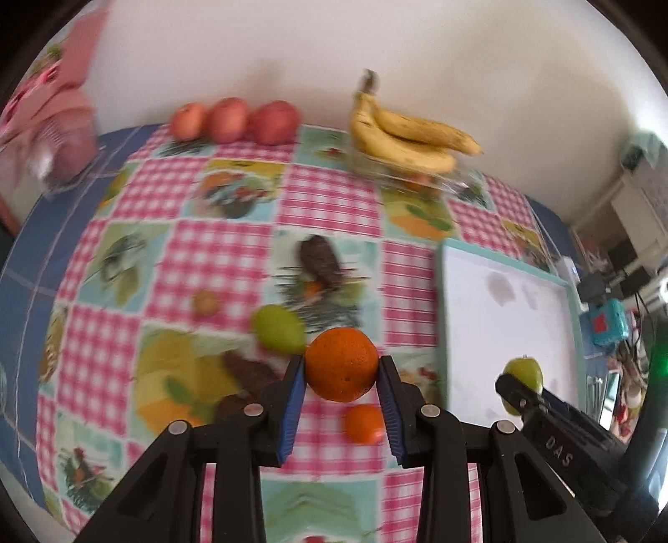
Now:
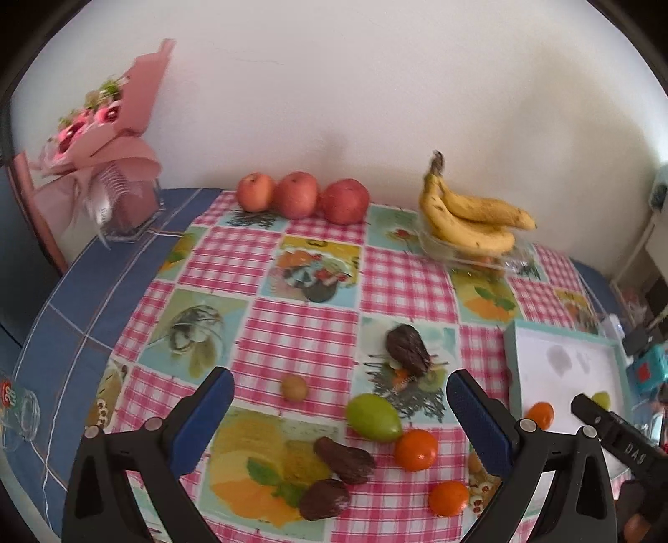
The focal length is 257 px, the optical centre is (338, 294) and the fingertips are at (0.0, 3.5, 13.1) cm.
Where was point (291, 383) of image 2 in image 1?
[199, 297]
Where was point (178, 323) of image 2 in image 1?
[109, 256]
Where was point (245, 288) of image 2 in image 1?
[169, 213]
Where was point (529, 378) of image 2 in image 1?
[461, 301]
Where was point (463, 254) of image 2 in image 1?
[394, 171]
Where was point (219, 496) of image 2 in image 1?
[144, 420]
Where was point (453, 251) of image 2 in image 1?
[382, 167]
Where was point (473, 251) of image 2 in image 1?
[403, 167]
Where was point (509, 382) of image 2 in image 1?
[436, 304]
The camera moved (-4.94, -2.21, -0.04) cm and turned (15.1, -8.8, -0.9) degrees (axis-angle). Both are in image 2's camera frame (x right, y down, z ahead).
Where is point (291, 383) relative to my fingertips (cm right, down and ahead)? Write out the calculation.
In image 1: (199, 297)
Lens distortion: too large to triangulate
Depth by eye ≈ 21.2 cm
Right of the camera ≈ -4.1 cm
Down from the camera ≈ 7.8 cm
From the fingertips = (right, down, depth) - fingertips = (-4.1, 7.8, 21.2) - (0.0, 3.5, 13.1) = (-4.1, 4.3, 8.1) cm
Is that point where the fingertips would close? no
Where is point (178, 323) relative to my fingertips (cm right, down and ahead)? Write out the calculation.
In image 1: (109, 256)
Lens distortion: too large to triangulate
Depth by eye ≈ 26.0 cm
Right of the camera ≈ -18.9 cm
Down from the camera ≈ 3.5 cm
From the fingertips = (right, down, depth) - fingertips = (-18.9, 3.5, 26.0) - (0.0, 3.5, 13.1) = (-18.9, 0.0, 12.9) cm
Is that point where the fingertips would close? no
